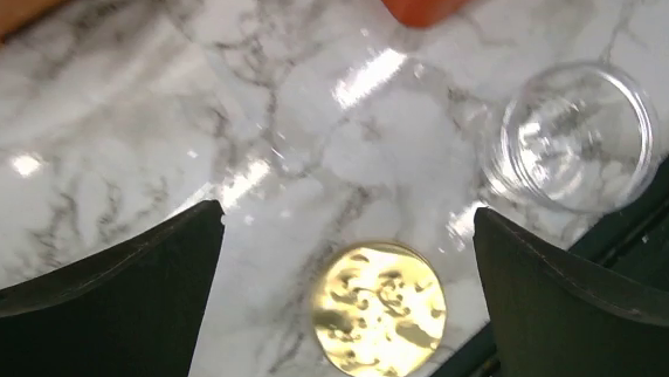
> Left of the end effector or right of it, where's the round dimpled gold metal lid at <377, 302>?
right
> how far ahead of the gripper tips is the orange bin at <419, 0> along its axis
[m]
Looks like 0.155 m.
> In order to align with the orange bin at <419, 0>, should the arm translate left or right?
From what I can see, right.
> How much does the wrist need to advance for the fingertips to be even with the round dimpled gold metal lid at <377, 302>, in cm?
3.2 cm or so.
